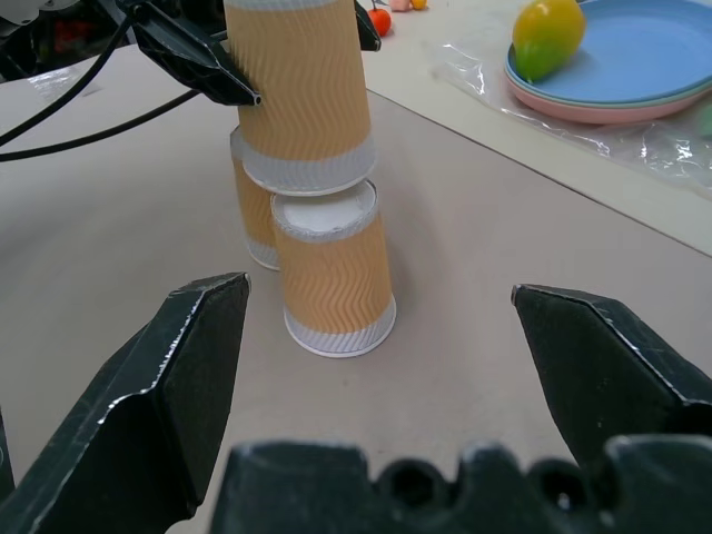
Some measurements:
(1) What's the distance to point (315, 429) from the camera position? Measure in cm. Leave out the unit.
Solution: 23.4
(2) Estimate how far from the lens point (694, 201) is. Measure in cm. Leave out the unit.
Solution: 33.4
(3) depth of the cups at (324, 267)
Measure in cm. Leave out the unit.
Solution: 21.8
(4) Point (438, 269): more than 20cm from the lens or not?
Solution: yes
